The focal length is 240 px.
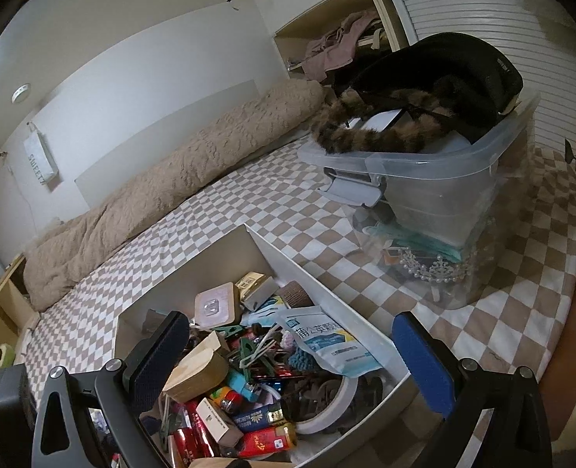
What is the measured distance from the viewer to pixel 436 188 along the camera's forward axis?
15.5 centimetres

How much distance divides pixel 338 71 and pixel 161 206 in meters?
1.098

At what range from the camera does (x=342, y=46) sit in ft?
2.634

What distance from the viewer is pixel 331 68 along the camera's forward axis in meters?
0.911

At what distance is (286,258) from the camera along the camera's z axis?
0.251 meters

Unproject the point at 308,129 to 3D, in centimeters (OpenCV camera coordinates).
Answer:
(9.1, -48.5, 103.8)

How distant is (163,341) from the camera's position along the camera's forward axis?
3.12 inches

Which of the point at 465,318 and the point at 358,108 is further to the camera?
the point at 358,108

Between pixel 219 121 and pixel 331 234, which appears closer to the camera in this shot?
pixel 331 234

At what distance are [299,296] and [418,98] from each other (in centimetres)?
26.7

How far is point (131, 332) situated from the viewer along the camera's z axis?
29.7 centimetres

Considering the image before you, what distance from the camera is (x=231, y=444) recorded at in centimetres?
14.1

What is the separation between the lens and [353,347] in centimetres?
18.5

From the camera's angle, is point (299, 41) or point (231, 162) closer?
point (231, 162)

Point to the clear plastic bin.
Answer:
(445, 178)

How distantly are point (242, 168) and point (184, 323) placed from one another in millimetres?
964

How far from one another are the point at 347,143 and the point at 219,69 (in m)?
1.281

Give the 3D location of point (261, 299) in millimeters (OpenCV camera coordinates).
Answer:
(-36, 90, 319)
